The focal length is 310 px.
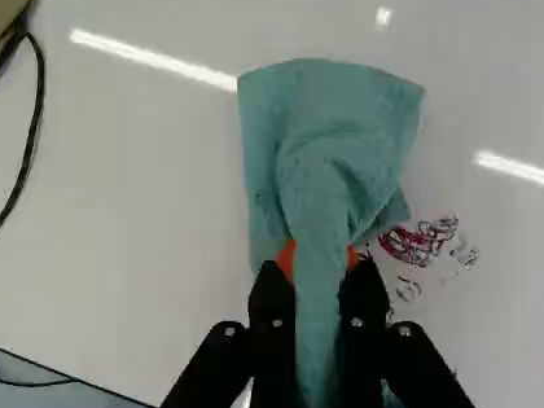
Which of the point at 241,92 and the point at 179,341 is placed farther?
the point at 179,341

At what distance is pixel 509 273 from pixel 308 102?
172 mm

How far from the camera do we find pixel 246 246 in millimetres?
217

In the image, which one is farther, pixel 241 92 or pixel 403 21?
pixel 403 21

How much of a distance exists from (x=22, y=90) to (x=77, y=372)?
212mm

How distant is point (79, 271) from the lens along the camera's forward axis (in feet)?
0.764

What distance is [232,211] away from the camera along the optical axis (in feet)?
0.728

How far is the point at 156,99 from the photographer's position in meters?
0.243

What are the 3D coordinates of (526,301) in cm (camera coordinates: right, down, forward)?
(16.7, 6.4, 18.2)

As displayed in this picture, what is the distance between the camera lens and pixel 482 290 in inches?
7.38

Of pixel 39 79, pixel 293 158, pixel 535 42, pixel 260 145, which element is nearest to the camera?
pixel 293 158

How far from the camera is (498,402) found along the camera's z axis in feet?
0.579

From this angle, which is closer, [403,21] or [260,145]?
[260,145]

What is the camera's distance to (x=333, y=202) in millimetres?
136

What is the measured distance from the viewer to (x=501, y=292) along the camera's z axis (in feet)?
0.608

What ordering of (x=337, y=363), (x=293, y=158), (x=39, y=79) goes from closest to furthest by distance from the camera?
(x=337, y=363), (x=293, y=158), (x=39, y=79)

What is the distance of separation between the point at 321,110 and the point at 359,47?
0.100 m

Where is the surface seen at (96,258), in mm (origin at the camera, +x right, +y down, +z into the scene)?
(-120, 37, 232)

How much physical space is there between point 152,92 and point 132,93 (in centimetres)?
1.5

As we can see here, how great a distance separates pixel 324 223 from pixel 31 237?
0.726ft

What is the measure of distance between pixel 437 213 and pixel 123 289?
8.67 inches

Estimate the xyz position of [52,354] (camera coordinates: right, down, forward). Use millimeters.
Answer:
(-145, 100, 227)

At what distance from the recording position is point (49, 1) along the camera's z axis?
0.270 m
